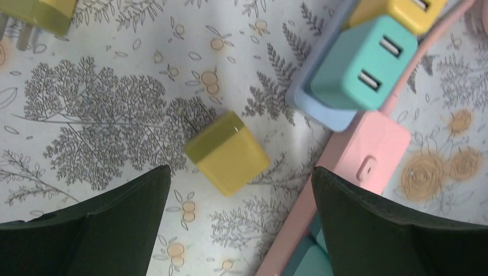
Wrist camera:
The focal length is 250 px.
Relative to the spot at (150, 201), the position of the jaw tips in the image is higher.
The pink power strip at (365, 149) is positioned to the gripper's right.
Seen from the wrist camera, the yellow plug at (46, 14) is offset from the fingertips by 10.8 centimeters left.
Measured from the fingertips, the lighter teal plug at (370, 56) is 9.0 centimeters away.
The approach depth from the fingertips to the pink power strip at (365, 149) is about 2.2 centimeters.
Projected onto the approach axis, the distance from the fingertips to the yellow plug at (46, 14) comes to 5.8 centimeters.
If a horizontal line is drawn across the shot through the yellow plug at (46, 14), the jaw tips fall below it.
